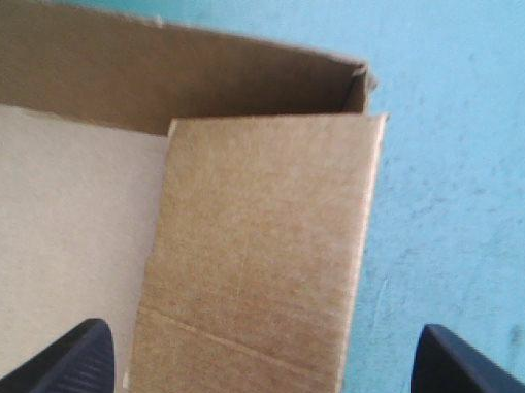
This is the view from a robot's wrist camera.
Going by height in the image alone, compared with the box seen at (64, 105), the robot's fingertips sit lower.
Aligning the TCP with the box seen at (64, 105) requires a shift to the left.
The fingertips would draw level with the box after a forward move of 15.0 centimetres.
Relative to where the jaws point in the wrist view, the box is 3.9 centimetres up.
